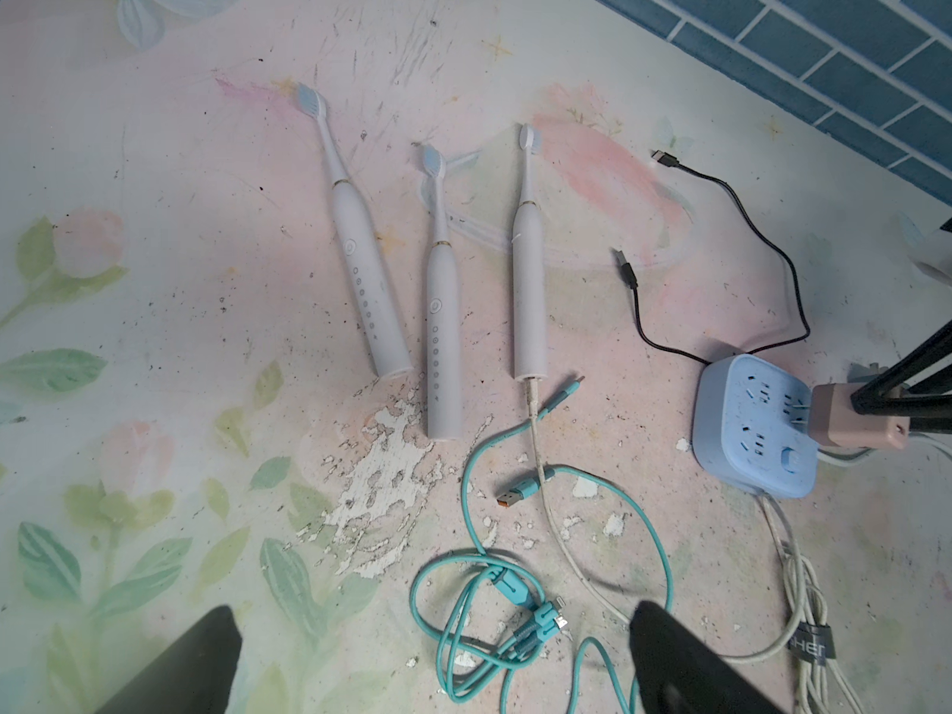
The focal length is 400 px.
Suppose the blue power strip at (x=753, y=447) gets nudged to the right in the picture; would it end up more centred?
no
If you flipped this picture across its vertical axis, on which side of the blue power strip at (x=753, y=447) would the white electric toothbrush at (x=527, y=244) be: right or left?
right
